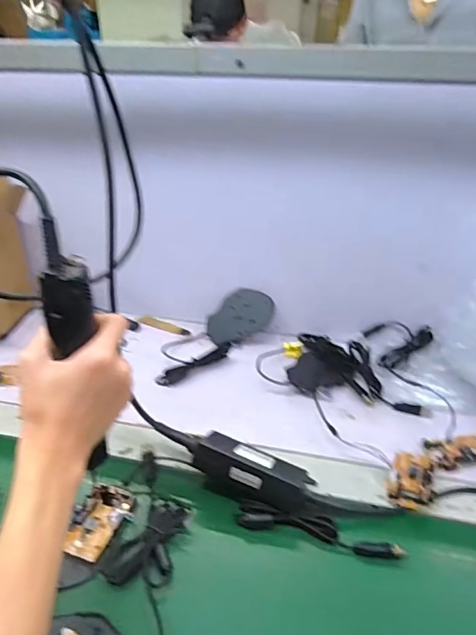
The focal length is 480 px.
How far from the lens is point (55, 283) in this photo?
0.350 metres

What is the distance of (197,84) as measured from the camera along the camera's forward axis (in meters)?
0.727

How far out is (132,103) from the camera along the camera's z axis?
0.709m

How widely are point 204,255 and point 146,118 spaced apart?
0.753 feet

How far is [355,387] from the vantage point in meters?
0.642

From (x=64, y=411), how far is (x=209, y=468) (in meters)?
0.177

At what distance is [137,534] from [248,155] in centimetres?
57.8

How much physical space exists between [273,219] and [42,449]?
1.790ft

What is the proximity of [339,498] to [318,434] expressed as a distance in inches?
3.96

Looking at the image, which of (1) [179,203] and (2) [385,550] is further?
(1) [179,203]

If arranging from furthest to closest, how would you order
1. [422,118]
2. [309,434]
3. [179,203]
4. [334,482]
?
[179,203] > [422,118] > [309,434] > [334,482]

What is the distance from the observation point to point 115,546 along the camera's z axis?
1.504ft

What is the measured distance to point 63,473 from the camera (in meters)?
0.362

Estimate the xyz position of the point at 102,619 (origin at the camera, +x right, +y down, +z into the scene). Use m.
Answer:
(-0.115, 0.257, 0.406)

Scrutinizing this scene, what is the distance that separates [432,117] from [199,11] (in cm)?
105.3

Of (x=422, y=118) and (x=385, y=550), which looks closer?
(x=385, y=550)

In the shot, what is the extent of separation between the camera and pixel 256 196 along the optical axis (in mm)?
788

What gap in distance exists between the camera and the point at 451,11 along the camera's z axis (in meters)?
1.264

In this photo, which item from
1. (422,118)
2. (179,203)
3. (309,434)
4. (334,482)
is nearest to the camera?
(334,482)

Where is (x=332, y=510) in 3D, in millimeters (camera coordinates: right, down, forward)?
(94, 193, 477)

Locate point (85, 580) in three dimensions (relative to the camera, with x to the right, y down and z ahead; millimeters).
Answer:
(-137, 237, 430)

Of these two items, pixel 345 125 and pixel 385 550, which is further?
pixel 345 125

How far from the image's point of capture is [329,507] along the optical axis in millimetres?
480
